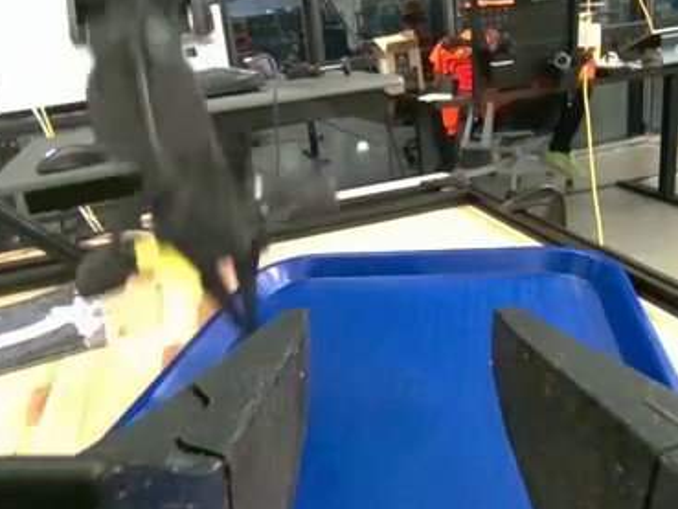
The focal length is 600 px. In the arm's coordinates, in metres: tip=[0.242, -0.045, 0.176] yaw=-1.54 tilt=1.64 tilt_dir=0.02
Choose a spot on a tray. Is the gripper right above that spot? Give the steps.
Tray: pixel (451, 355)
Going straight down, the gripper lands: below the picture
Error right in the picture: about 0.045 m
Error up in the picture: about 0.302 m
Picture right, in the arm's axes = (cos(yaw), sin(yaw)) = (cos(-1.54), sin(-1.54)) = (0.031, -1.000)
Picture up, in the arm's axes = (-sin(yaw), cos(yaw)) = (1.000, 0.031)
Move = error right * picture right + error up * picture up = 0.045 * (0.031, -1.000) + 0.302 * (1.000, 0.031) = (0.303, -0.036) m
New position = tip + move = (0.242, -0.045) + (0.303, -0.036) = (0.545, -0.081) m
Distance to move = sqrt(0.303^2 + (-0.036)^2) = 0.305 m
Lined up (within 0.02 m)? 0.305 >= 0.02, so no
